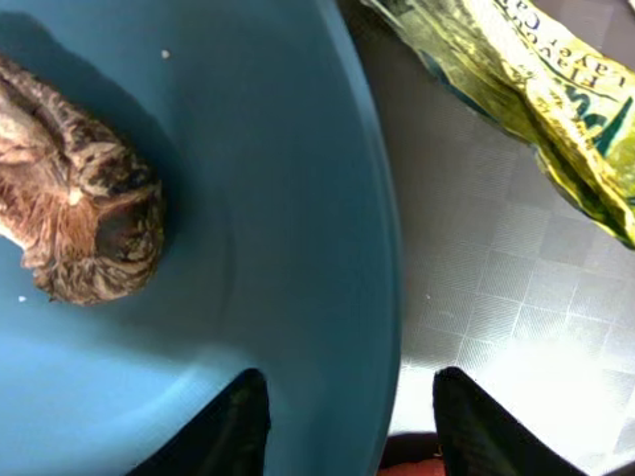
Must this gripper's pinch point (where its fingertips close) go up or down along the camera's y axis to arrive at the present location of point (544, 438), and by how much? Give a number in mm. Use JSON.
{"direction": "down", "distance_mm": 24}

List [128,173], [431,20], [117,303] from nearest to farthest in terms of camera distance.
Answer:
1. [431,20]
2. [128,173]
3. [117,303]

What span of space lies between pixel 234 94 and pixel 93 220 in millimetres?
43

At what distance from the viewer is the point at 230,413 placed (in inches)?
2.87

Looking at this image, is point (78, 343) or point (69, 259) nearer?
point (69, 259)

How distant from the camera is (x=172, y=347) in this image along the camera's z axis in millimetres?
124

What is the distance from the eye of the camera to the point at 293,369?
0.109 m

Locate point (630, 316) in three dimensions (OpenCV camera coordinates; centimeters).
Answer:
(8.5, 2.1, 10.9)

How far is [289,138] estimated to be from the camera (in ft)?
0.327

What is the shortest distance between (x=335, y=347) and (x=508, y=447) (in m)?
0.050

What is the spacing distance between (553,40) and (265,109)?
68mm

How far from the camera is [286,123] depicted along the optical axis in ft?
0.325

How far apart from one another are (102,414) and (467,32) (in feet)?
0.450

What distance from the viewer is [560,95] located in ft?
0.198

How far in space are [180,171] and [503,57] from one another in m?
0.082

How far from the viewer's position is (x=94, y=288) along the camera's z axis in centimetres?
10.4

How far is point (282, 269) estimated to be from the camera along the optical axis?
10.9 centimetres

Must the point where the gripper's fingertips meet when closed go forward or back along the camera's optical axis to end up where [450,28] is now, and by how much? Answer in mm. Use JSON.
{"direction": "back", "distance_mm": 30}

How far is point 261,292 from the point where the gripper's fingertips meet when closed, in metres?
0.034

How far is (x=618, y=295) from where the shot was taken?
0.109m

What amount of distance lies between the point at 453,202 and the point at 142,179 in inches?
3.02

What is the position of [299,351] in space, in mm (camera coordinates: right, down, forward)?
(-4, 28, 109)

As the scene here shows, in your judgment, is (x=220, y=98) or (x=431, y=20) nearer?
(x=431, y=20)

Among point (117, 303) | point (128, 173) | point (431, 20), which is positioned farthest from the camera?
point (117, 303)

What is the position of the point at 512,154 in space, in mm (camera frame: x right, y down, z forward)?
(50, -22, 106)

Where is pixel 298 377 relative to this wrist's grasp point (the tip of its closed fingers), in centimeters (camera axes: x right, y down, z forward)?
(-1.1, 0.1, 1.4)
